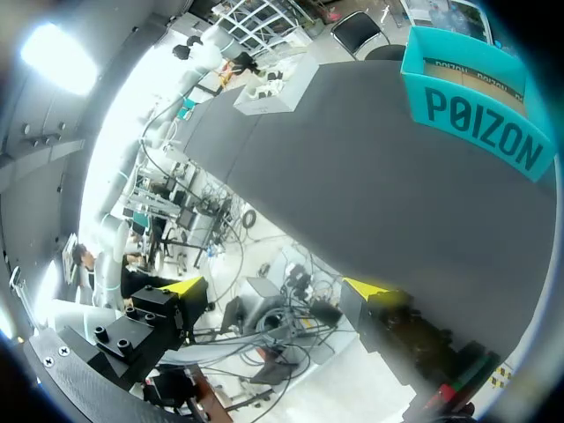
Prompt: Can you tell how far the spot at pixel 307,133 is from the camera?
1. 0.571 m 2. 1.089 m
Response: 1. 0.571 m

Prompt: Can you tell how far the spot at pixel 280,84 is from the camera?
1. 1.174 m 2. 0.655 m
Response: 2. 0.655 m

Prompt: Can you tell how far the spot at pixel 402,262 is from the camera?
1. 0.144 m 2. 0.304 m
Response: 2. 0.304 m

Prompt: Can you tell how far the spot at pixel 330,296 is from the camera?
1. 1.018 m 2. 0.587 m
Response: 1. 1.018 m

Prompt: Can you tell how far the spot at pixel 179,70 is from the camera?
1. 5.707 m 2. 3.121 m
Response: 2. 3.121 m

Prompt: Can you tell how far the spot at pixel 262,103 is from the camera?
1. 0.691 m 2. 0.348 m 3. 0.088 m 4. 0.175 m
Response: 1. 0.691 m

